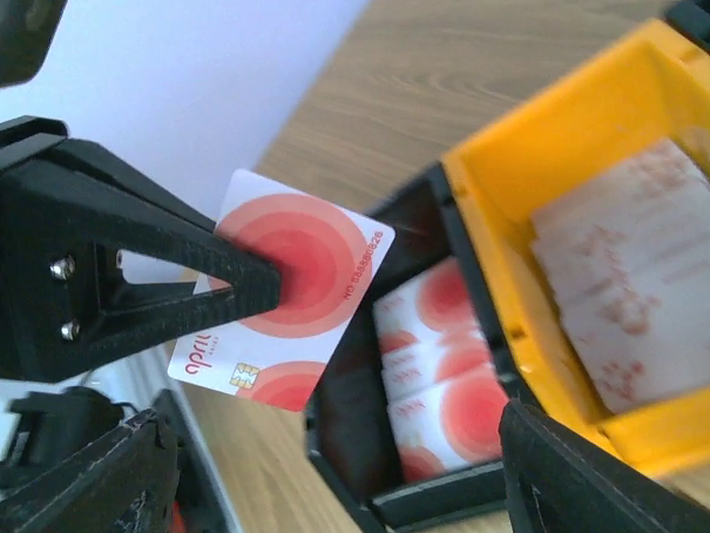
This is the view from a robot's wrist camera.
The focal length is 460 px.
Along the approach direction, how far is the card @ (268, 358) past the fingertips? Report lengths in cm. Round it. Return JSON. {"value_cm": 7}
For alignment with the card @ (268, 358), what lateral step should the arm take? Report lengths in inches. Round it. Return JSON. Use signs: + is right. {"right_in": -1}
